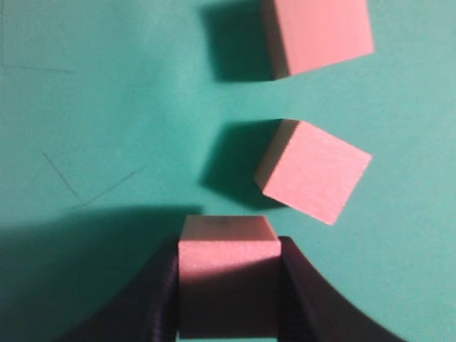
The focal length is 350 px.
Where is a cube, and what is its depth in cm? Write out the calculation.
Location: (311, 33)
Edges: (267, 39), (369, 21)
Size in the image = sqrt((369 - 267)^2 + (39 - 21)^2) = 104 px
Actual size: about 3.7 cm
Depth = focal length * actual size / size in the image = 350 * 3.7 / 104 = 12.5 cm
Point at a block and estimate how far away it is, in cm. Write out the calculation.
Location: (311, 170)
Edges: (292, 207), (329, 134)
Size in the image = sqrt((329 - 292)^2 + (207 - 134)^2) = 82 px
Actual size: about 3.0 cm
Depth = focal length * actual size / size in the image = 350 * 3.0 / 82 = 12.8 cm
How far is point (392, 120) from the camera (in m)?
0.157
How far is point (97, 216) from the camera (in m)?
0.156
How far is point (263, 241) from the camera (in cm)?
10.4
